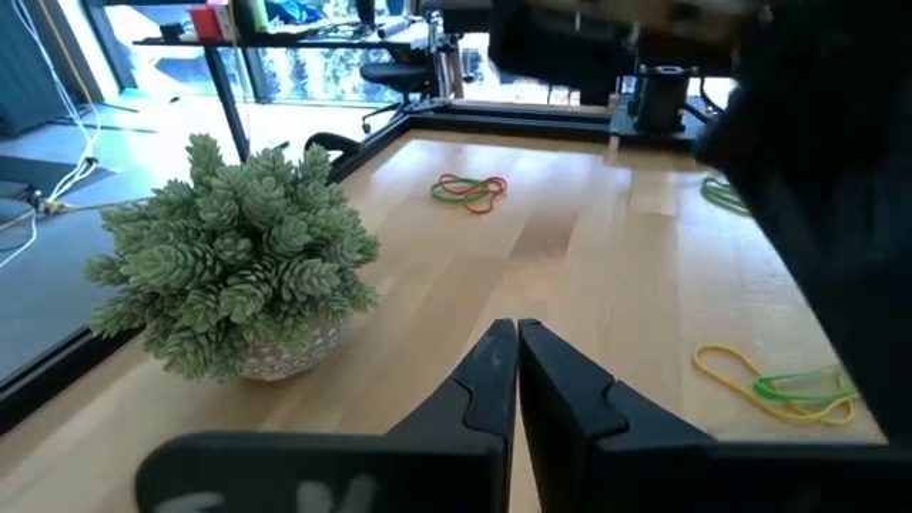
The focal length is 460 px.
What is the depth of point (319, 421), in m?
0.274
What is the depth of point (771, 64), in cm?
8.6
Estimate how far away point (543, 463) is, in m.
0.084
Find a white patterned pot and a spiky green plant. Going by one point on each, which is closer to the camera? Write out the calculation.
White patterned pot: at (277, 361), depth ≈ 27.4 cm
Spiky green plant: at (245, 242), depth ≈ 22.9 cm
Compare the depths: 22.9 < 27.4
Closer: spiky green plant
